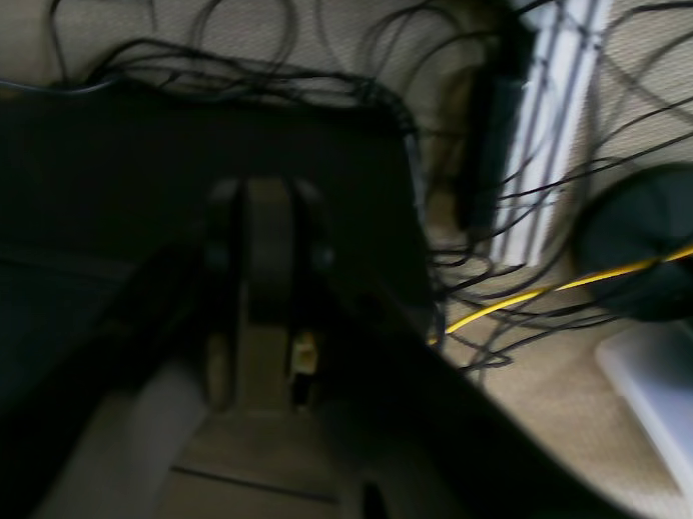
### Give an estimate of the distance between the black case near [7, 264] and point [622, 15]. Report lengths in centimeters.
Around 67.9 cm

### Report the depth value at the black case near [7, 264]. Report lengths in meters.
Around 0.299 m

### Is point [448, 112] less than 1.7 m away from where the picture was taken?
Yes

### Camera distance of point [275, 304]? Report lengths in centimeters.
Around 9.2 cm

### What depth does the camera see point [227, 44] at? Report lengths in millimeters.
Around 688 mm

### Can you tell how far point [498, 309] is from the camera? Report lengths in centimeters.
Around 82.4 cm

